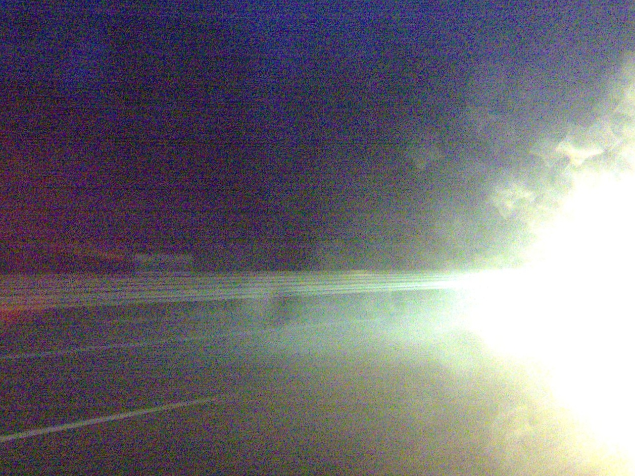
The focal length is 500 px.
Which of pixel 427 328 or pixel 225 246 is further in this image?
pixel 225 246

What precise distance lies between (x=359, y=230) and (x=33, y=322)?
71.3 ft

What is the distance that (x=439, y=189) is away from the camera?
37695 mm

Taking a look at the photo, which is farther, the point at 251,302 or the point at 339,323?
the point at 251,302

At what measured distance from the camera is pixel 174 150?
1089 inches

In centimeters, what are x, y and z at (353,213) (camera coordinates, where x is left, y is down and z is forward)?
(-229, -147, 3132)

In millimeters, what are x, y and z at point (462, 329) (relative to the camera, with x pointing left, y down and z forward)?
(-3057, 1862, 10438)

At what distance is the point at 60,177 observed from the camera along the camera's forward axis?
69.4ft

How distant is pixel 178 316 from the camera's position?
12.6 m

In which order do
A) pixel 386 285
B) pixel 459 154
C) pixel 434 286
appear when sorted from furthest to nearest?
pixel 459 154 → pixel 434 286 → pixel 386 285

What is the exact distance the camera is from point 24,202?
20732mm

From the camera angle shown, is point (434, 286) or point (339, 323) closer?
point (339, 323)

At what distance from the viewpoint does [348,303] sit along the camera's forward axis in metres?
16.5

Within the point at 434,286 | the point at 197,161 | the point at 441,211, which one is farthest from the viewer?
the point at 441,211

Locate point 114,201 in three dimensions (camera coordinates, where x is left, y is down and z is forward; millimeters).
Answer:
(12589, -2195, 31399)

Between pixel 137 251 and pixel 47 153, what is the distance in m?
6.72

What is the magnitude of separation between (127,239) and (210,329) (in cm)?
1076

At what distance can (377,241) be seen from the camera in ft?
89.2

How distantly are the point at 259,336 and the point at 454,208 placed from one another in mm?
32153

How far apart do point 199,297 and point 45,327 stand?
3572mm

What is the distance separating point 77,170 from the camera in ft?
68.7

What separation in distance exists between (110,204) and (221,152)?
8.54 metres

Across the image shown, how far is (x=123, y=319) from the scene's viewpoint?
38.6 ft
